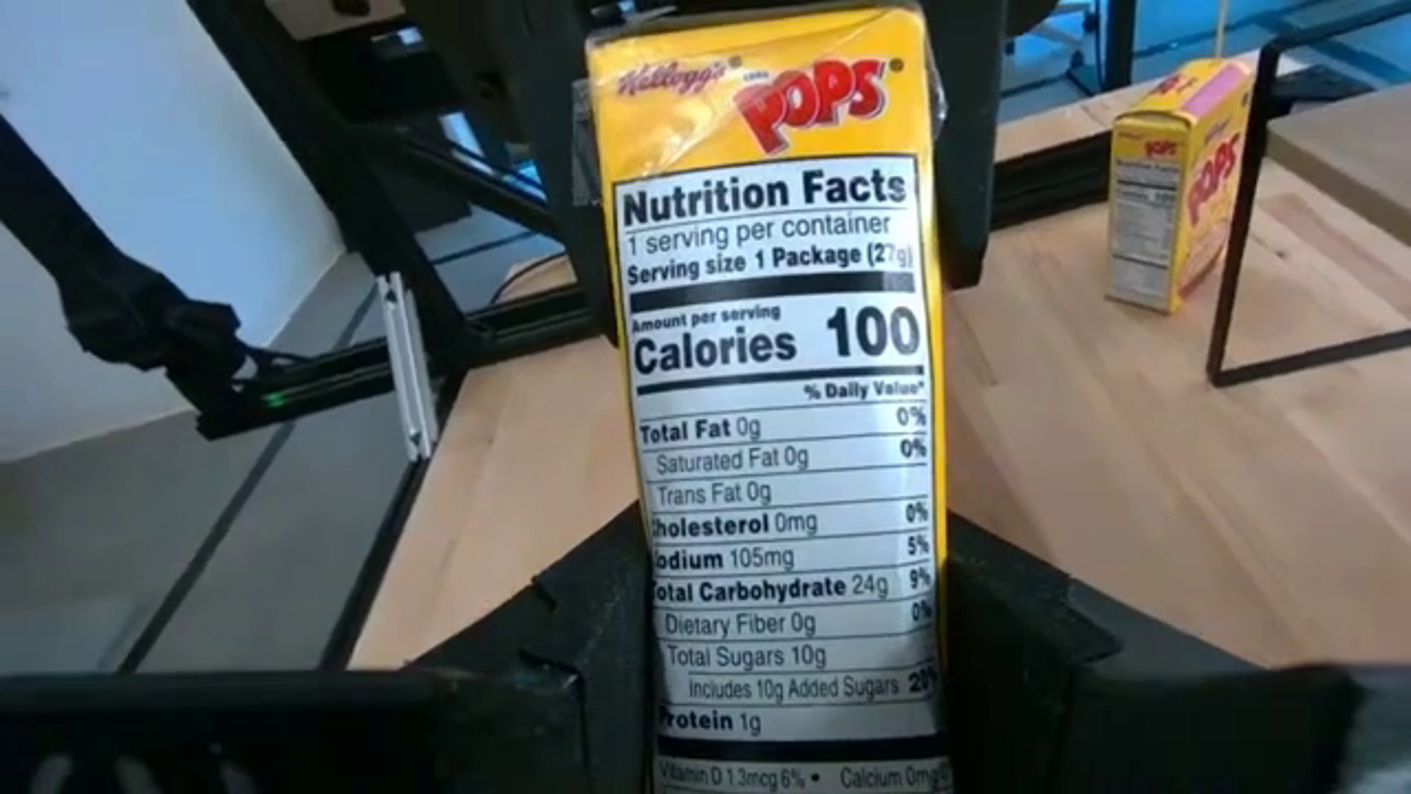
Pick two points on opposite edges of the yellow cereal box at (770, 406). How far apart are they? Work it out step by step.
Real span ≈ 3.6 cm
Endpoints: (631, 416), (942, 395)
Span in the image = √((942 - 631)² + (416 - 395)²) = 312 px
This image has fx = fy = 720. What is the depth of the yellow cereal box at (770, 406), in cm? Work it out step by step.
Depth = focal length × real span / span in the image = 720 × 3.6 / 312 = 8.3 cm
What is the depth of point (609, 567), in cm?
7.8
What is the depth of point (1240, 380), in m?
0.39
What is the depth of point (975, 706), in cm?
7.6
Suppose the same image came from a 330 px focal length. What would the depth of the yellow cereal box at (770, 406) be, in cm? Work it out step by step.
Depth = focal length × real span / span in the image = 330 × 3.6 / 312 = 3.8 cm
